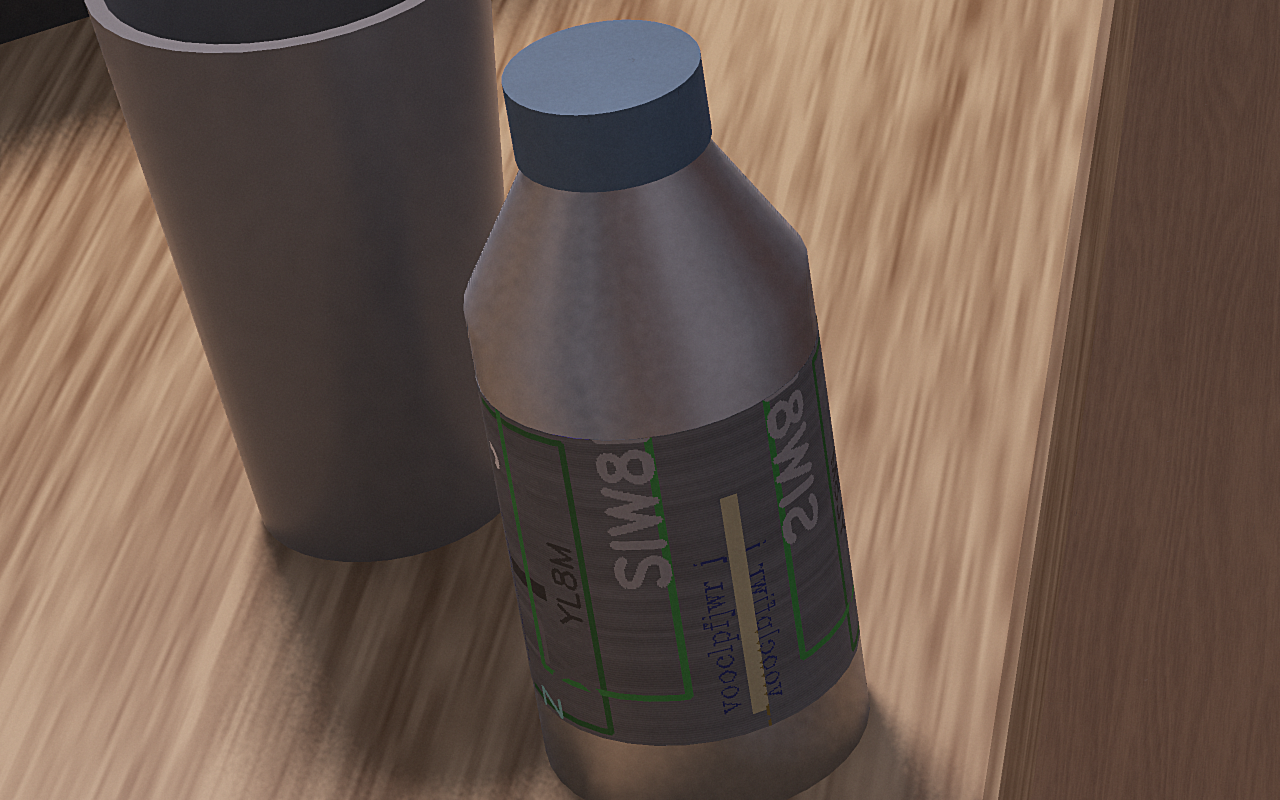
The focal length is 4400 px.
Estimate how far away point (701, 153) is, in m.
0.655
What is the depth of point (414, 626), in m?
0.753
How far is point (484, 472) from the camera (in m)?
0.771
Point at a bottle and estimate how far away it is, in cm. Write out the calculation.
Position in the image: (661, 438)
Edges: (487, 440), (826, 390)
Apparent size = √((826 − 487)² + (440 − 390)²) = 343 px
Physical size ≈ 5.3 cm
Depth = focal length × physical size ÷ apparent size = 4400 × 5.3 ÷ 343 = 68.0 cm
